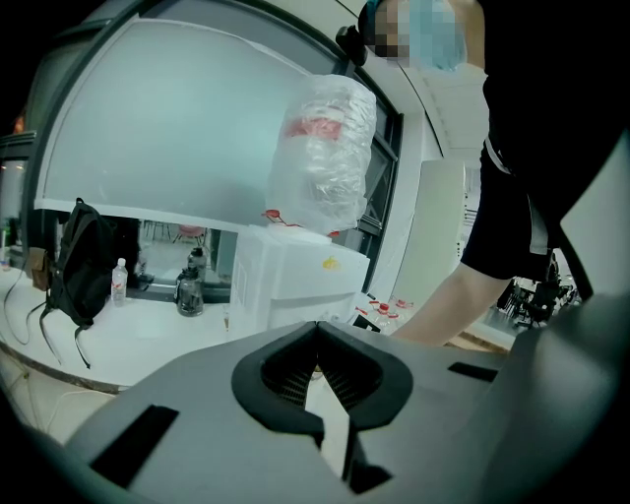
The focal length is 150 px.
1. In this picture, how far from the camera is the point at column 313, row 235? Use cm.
Estimated at 37 centimeters.
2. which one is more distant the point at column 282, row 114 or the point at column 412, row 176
The point at column 412, row 176.
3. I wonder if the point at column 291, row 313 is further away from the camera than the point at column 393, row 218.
Nope.
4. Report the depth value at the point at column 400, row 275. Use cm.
Estimated at 140 centimeters.
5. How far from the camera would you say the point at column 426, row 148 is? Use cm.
Close to 136 centimeters.
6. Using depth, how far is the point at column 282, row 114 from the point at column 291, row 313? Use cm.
About 113 centimeters, straight-line.
